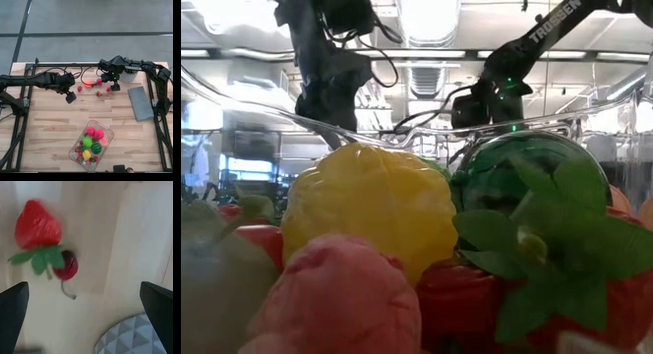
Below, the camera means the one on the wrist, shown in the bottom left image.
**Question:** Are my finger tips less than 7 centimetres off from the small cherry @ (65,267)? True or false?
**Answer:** True.

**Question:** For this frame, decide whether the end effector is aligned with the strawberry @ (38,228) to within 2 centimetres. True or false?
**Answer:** False.

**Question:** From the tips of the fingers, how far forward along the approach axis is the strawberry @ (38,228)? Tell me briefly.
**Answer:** For the fingertips to be even with the strawberry @ (38,228), the arm must advance 0.5 inches.

